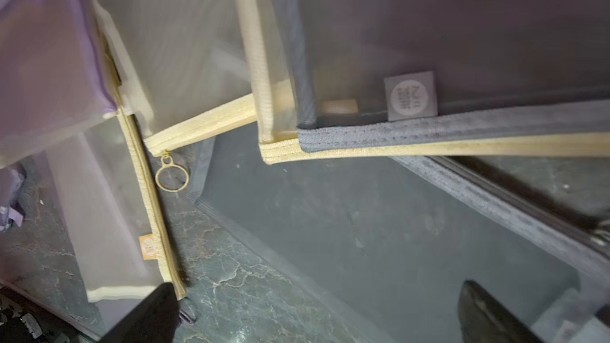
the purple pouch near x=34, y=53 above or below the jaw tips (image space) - above
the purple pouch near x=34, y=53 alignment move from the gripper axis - 23.8 centimetres to the left, then 3.0 centimetres up
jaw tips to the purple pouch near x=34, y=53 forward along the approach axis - 19.0 centimetres
